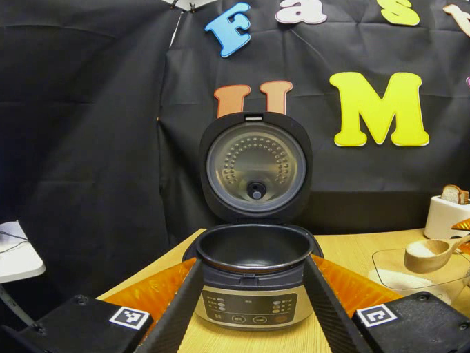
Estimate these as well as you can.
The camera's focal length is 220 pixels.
In camera terms, the target is the rice cooker at [253, 250]: what left/right, up/down and forward/back move should the lid at [256, 143] make to get there? (in centimetres) Round it. Count left and up and forward as positive. Format: JSON
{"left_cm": 1, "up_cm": -24, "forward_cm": -1}
So the gripper opens to 12 cm. Is the lid narrow enough for it? Format: JSON
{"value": false}
